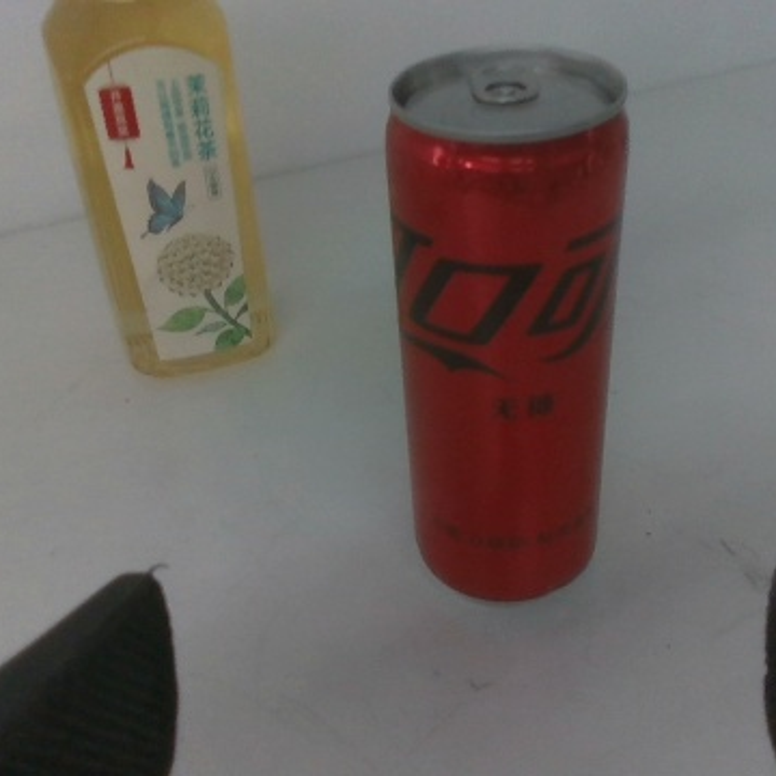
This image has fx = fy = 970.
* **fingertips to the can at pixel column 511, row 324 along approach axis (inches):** 4.7
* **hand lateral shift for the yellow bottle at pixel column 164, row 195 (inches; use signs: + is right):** -3.9
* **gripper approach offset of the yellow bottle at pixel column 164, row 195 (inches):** 9.8
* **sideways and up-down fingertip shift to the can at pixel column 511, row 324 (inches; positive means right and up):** 0.6, 0.2
